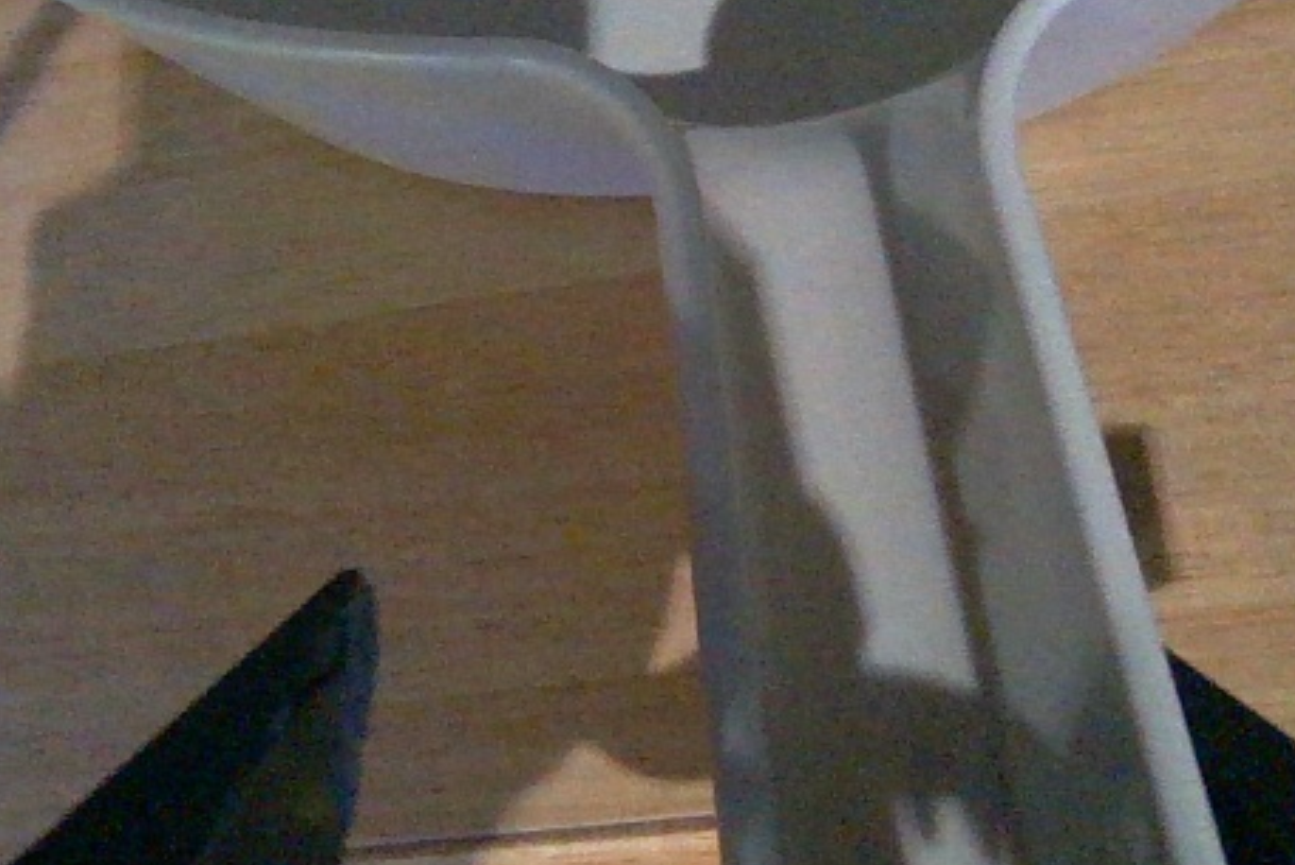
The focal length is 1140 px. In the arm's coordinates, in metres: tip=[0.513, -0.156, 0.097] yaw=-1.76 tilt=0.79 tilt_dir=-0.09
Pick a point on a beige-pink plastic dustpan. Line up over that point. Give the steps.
Beige-pink plastic dustpan: pixel (355, 69)
Spot straight below the gripper: (703, 618)
Offset right in the image ≈ -0.032 m
Offset up in the image ≈ 0.048 m
Image right, in the arm's axes = (cos(yaw), sin(yaw)) = (cos(-1.76), sin(-1.76)) = (-0.188, -0.982)
Image up, in the arm's axes = (-sin(yaw), cos(yaw)) = (0.982, -0.188)
Move = offset right × image right + offset up × image up = -0.032 × (-0.188, -0.982) + 0.048 × (0.982, -0.188) = (0.053, 0.022) m
Goal = tip + move = (0.513, -0.156) + (0.053, 0.022) = (0.566, -0.134) m
Distance to move = √(0.053² + 0.022²) = 0.057 m
Lined up to begin with (within 0.02 m)? 0.057 ≥ 0.02, so no
